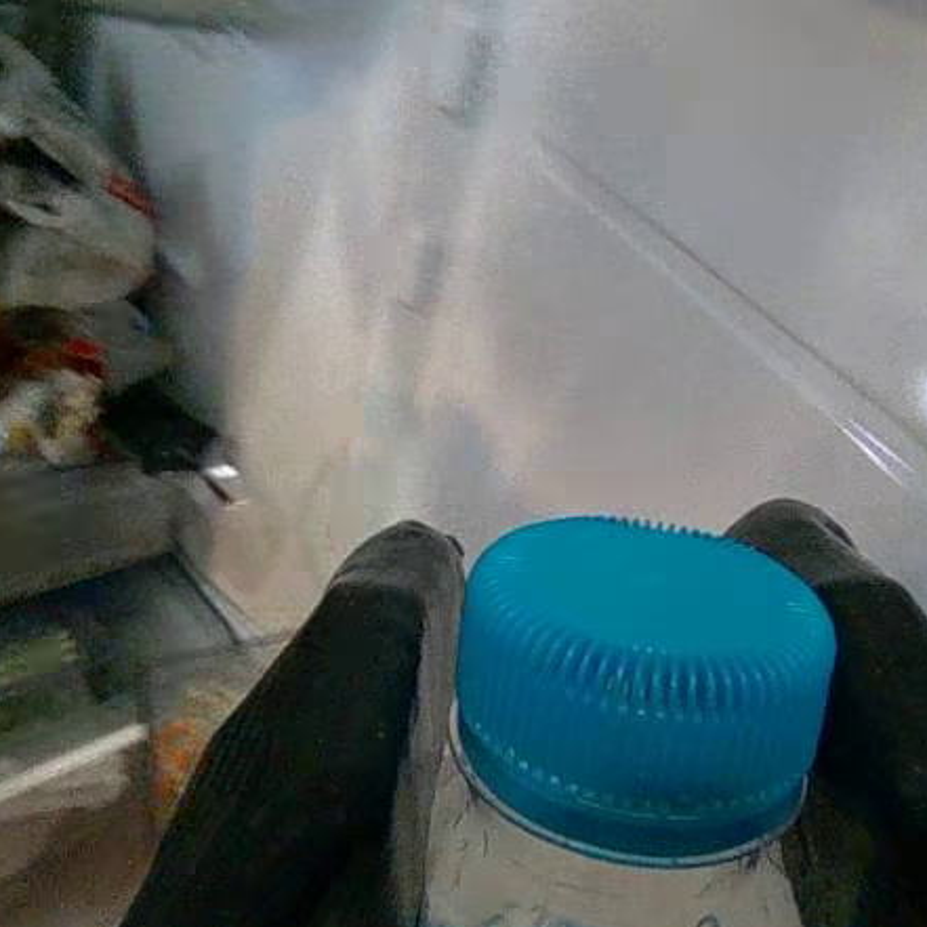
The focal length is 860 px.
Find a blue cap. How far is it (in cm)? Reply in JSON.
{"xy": [642, 675], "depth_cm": 6.1}
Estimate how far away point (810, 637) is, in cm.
6.5
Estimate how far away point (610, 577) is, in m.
0.072
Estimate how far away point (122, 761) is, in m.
0.500
